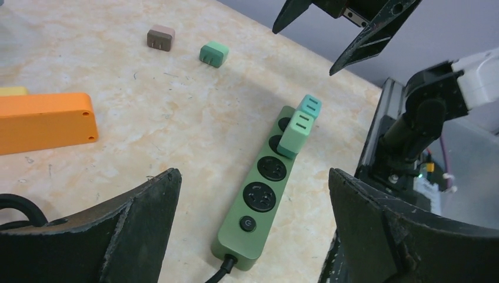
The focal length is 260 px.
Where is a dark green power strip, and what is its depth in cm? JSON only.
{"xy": [239, 241], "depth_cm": 23.3}
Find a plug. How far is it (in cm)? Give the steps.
Location: (295, 135)
Edges: (285, 155), (306, 114)
Apparent size = √((306 − 285)² + (155 − 114)²) = 46 px
Actual size ≈ 5.7 cm
Distance from the camera = focal length × actual size ÷ apparent size = 260 × 5.7 ÷ 46 = 32.2 cm
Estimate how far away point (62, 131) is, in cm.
26.3
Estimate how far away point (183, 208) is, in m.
0.270
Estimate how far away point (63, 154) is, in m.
0.272
